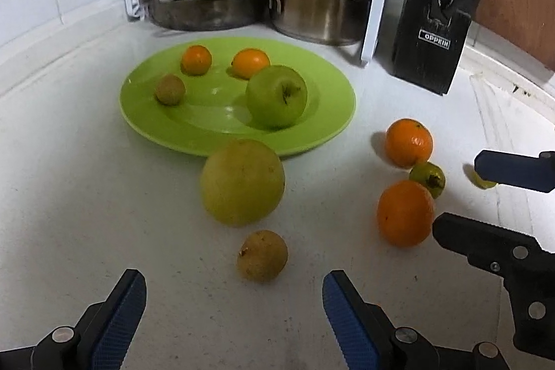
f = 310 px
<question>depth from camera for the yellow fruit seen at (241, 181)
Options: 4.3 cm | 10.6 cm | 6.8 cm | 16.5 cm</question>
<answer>16.5 cm</answer>
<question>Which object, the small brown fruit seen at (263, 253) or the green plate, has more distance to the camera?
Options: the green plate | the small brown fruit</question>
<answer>the green plate</answer>
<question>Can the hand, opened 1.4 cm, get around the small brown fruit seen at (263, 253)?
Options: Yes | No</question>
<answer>No</answer>
